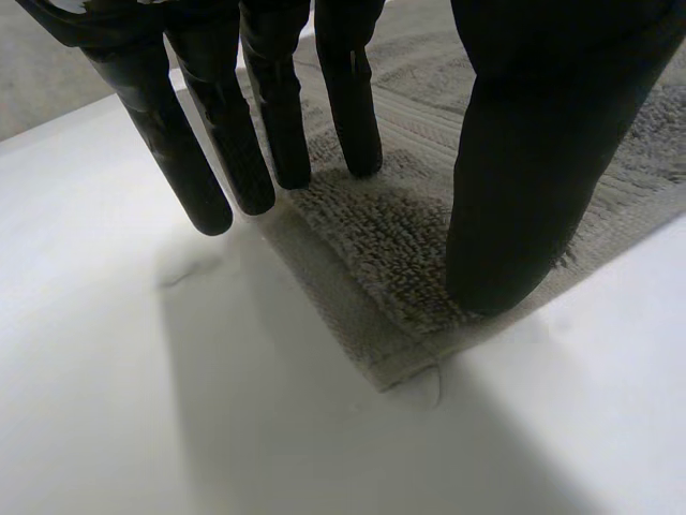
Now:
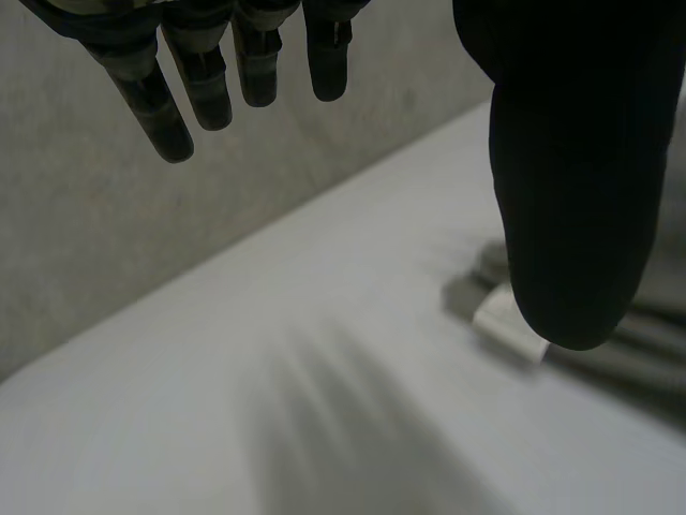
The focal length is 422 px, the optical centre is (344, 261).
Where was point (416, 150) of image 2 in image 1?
out of view
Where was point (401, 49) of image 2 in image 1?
out of view
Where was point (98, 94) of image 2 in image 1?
out of view
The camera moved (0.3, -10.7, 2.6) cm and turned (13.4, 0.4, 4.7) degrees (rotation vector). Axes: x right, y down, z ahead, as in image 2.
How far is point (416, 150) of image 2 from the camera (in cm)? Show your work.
Same point in image 1: out of view, so can't triangulate
Estimated depth ≈ 70.7 cm
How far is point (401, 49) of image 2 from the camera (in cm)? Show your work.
Same point in image 1: out of view, so can't triangulate
Estimated depth ≈ 70.8 cm
